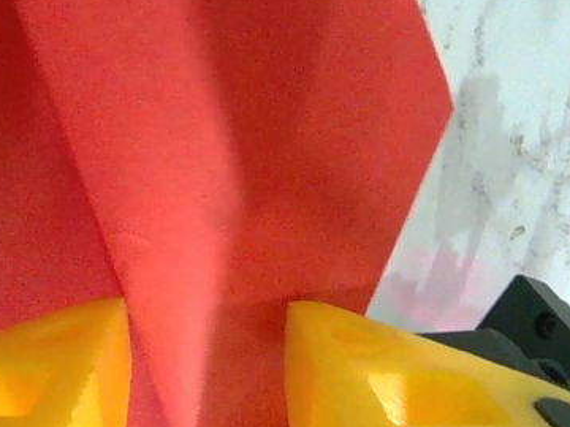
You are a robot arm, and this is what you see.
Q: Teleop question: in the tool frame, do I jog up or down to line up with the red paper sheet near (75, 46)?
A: up
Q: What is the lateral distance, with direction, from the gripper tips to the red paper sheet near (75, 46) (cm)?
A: left 1.8 centimeters
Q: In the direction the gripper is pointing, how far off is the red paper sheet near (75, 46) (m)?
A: approximately 0.011 meters
